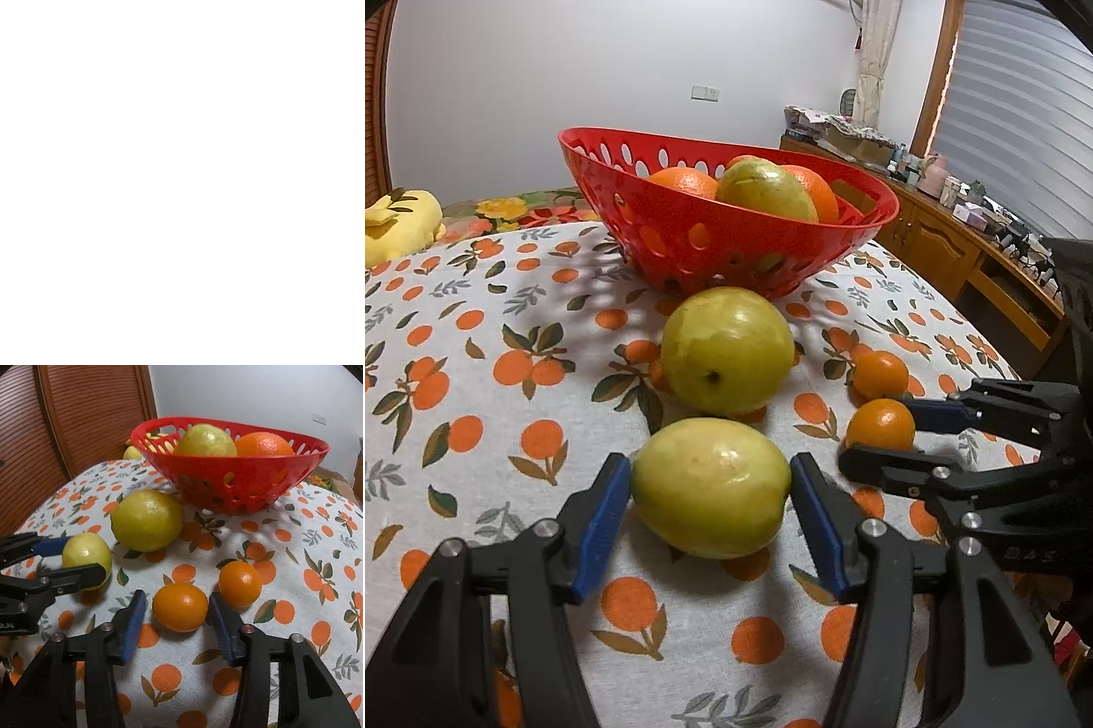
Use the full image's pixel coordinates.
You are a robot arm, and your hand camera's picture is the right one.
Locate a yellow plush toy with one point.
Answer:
[393, 224]

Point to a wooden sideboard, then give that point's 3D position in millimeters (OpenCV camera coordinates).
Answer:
(939, 246), at (905, -505, 1219)

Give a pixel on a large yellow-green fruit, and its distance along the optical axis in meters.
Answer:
(727,349), 0.135 meters

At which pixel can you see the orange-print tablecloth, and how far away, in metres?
[433, 447], 0.116 metres

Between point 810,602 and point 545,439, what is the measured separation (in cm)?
13.6

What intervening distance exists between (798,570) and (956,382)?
21.3 cm

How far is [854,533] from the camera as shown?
7.6 centimetres

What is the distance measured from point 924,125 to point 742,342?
7.212 ft

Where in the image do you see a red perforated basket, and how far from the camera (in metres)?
[826, 240], 0.163 metres

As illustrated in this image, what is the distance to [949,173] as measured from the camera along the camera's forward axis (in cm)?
142.3

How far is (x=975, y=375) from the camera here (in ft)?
0.838

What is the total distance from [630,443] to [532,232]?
252mm

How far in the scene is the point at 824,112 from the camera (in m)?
1.882

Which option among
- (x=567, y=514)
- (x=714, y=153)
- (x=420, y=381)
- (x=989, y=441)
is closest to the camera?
(x=567, y=514)

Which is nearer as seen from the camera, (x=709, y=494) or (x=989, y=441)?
(x=709, y=494)

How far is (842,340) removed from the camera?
239mm

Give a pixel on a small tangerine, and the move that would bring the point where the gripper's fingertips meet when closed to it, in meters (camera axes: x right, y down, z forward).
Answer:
(879, 422), offset (0.079, -0.010, 0.023)

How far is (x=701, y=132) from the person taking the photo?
179.1 cm

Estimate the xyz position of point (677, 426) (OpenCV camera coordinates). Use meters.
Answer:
(-0.017, 0.021, 0.113)

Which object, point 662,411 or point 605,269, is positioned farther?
point 605,269

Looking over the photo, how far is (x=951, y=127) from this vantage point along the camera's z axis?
1.299 m

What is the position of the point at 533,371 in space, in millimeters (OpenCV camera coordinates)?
(-106, 4, 165)

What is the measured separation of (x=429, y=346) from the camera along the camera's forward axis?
15.6 cm
